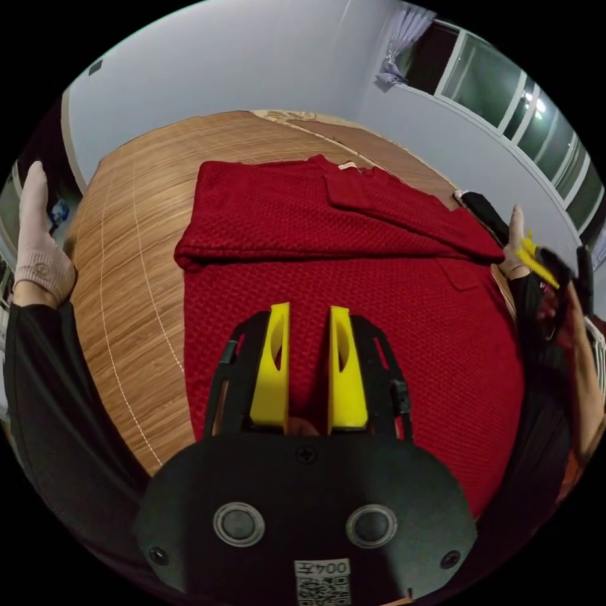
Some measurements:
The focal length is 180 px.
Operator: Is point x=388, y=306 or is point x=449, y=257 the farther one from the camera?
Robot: point x=449, y=257
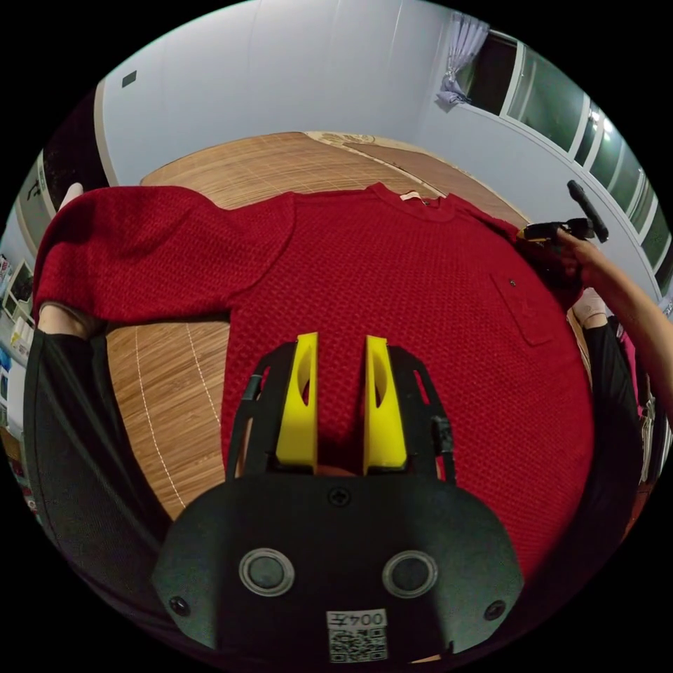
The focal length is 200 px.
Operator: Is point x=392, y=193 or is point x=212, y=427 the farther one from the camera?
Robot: point x=392, y=193
